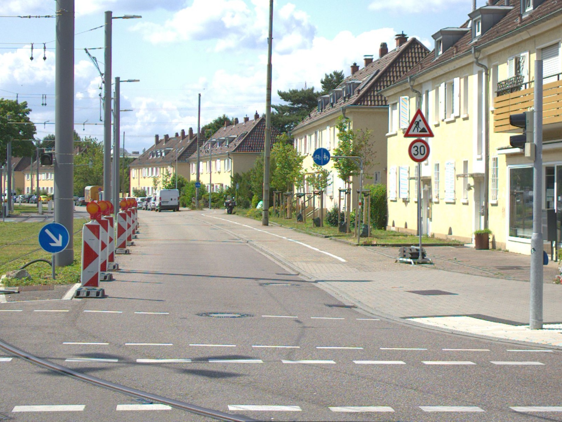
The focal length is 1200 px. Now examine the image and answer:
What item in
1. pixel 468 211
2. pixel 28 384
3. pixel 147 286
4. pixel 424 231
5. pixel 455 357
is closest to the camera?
pixel 28 384

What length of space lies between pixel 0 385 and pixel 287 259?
23.3 meters

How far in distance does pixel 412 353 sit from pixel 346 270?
15.1 metres

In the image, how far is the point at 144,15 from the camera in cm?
4621

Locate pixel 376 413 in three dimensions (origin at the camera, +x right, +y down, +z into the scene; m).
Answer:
(0.71, 1.49, 8.92)

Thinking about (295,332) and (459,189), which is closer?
(295,332)

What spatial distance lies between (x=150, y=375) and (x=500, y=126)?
1128 inches

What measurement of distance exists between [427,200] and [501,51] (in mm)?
12236

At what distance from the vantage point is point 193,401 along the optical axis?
929 centimetres

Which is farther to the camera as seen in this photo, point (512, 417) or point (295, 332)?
point (295, 332)

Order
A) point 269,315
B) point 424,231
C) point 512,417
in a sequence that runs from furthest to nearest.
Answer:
point 424,231
point 269,315
point 512,417

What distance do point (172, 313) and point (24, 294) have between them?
3.75 meters

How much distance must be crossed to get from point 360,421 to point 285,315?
8964 mm

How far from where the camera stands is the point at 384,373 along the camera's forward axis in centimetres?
1129

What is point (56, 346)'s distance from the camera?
1282 cm

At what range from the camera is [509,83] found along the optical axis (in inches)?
1477

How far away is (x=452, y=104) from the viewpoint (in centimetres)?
4449

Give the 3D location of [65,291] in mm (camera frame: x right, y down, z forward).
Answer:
(-3580, 1334, 20060)

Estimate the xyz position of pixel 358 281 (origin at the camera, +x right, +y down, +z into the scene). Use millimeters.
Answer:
(1594, 1442, 24722)

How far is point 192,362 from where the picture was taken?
11.8 meters

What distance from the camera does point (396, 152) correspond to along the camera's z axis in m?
65.1

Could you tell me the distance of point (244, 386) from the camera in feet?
33.2

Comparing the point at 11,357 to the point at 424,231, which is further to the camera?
the point at 424,231
